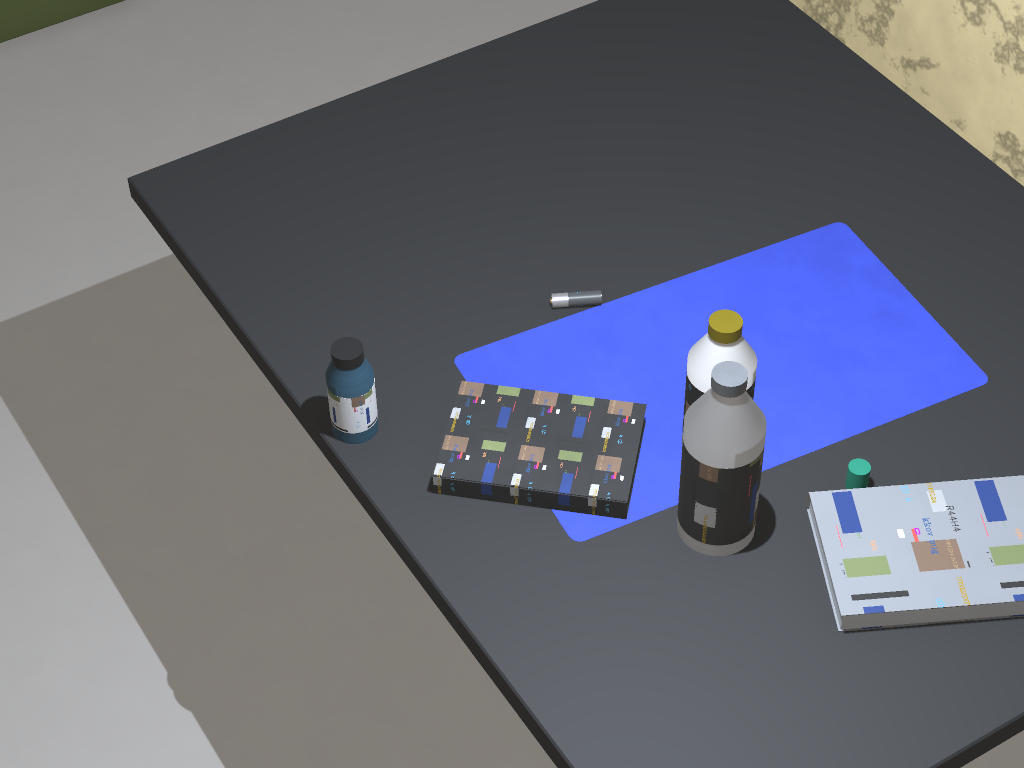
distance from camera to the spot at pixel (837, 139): 2.11 m
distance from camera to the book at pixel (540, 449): 1.77 m
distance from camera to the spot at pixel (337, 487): 2.62 m
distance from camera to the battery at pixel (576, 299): 1.92 m
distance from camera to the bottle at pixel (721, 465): 1.62 m
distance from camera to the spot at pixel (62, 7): 3.36 m
